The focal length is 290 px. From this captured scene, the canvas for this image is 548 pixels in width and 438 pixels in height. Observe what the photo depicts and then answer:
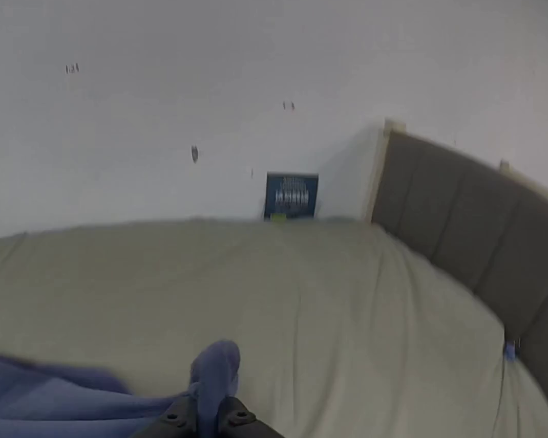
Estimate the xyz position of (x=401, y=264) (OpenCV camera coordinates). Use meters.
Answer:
(0.302, 0.093, 0.647)

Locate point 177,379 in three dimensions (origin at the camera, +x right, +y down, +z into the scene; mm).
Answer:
(-121, 209, 323)

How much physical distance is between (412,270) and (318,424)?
17.35 inches

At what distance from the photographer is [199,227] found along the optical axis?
75.1 cm

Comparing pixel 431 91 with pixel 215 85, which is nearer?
pixel 215 85

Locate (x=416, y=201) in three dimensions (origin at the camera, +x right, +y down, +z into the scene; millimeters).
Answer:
(384, -59, 743)

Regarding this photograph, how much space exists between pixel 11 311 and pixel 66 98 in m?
0.607

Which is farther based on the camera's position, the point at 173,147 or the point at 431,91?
the point at 431,91

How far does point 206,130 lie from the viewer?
832 millimetres

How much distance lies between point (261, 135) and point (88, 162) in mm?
532

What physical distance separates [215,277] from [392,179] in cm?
59.8

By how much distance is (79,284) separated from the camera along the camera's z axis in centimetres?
47.3

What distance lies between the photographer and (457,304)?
1.677ft

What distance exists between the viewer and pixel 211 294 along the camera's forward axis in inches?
19.60

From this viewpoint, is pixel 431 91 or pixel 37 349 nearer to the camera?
pixel 37 349

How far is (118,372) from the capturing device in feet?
1.025

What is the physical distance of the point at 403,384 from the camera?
355 millimetres

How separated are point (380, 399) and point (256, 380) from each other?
0.177m

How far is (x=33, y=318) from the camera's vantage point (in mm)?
363

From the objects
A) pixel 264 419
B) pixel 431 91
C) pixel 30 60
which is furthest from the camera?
pixel 431 91

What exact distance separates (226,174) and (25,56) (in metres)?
0.728

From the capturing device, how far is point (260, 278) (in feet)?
1.842

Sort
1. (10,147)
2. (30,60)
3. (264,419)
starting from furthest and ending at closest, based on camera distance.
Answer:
(10,147)
(30,60)
(264,419)
